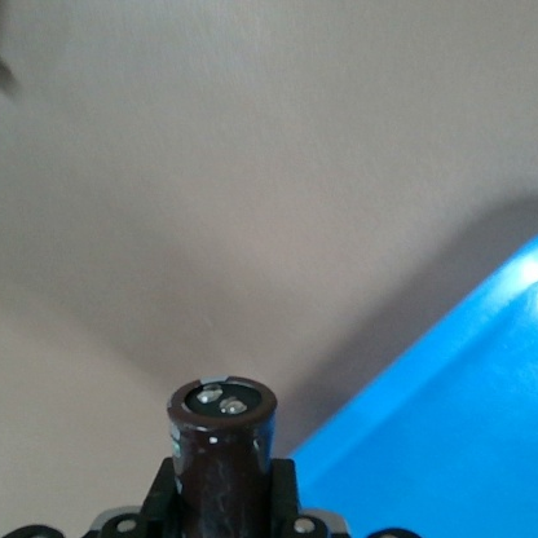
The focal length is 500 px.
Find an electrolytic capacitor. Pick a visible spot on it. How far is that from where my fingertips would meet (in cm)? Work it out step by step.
Where the fingertips would meet: pixel (227, 505), depth ≈ 16.4 cm
Electrolytic capacitor: pixel (221, 485), depth ≈ 13.1 cm
Forward = object depth - fingertip depth = 13.1 - 16.4 = -3.3 cm
Right of the fingertips ≈ 0.1 cm
Down from the fingertips ≈ -1.8 cm
Total distance = √(forward² + right² + down²) = √((-3.3)² + 0.1² + (-1.8)²) = 3.8 cm
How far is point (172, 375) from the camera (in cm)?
23.8
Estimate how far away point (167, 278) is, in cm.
22.5
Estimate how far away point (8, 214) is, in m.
0.229
